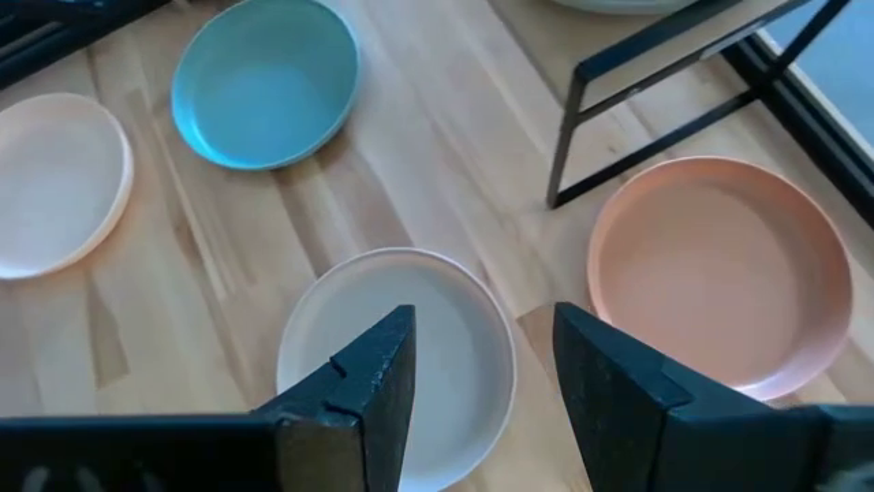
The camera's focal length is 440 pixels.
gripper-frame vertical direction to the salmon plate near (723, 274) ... down
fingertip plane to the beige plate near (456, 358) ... 20.4 cm
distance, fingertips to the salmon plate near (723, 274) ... 31.7 cm
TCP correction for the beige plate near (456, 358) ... left by 0.2 cm, down by 15.3 cm
